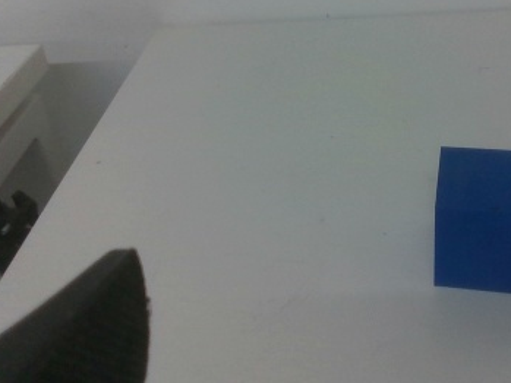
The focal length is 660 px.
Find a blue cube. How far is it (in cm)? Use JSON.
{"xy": [492, 198], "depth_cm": 30.6}
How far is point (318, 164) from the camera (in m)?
0.44
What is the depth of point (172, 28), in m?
0.66
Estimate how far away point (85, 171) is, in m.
0.45
